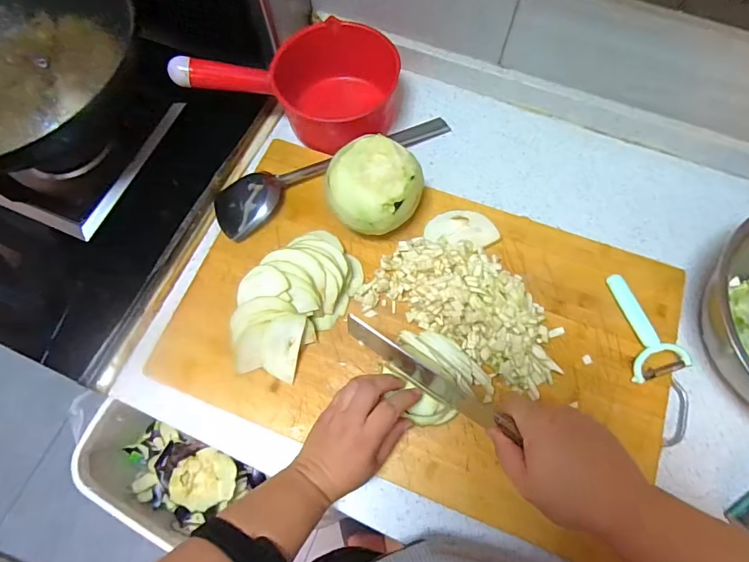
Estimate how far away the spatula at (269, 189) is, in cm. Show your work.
Endpoints: (221, 231), (439, 117)
Physical size ≈ 33.4 cm
Apparent size = √((439 − 221)² + (231 − 117)²) = 246 px
Focal length ≈ 430 px
Distance from the camera = focal length × physical size / apparent size = 430 × 33.4 / 246 = 58.4 cm
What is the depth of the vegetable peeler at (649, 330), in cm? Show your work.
Endpoints: (613, 274), (642, 383)
Physical size ≈ 13.0 cm
Apparent size = √((642 − 613)² + (383 − 274)²) = 113 px
Distance from the camera = focal length × physical size / apparent size = 430 × 13.0 / 113 = 49.5 cm
